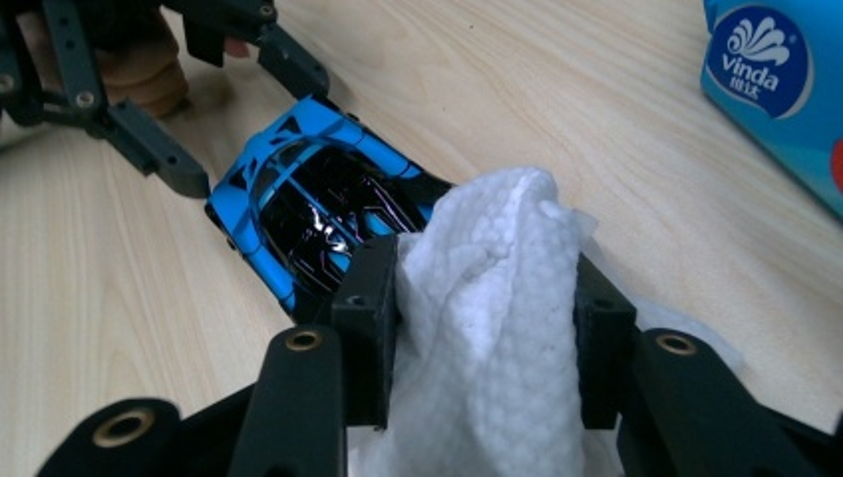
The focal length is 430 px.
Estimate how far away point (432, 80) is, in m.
0.20
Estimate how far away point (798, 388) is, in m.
0.10
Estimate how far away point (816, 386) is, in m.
0.10
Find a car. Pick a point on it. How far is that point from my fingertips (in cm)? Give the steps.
Where the fingertips would meet: at (455, 263), depth ~ 11.2 cm
Car: at (321, 189), depth ~ 14.9 cm
Forward = object depth - fingertip depth = 14.9 - 11.2 = 3.7 cm
Right of the fingertips ~ -4.3 cm
Down from the fingertips ~ -2.3 cm
Straight-line distance = sqrt(forward**2 + right**2 + down**2) = sqrt(3.7**2 + (-4.3)**2 + (-2.3)**2) = 6.1 cm
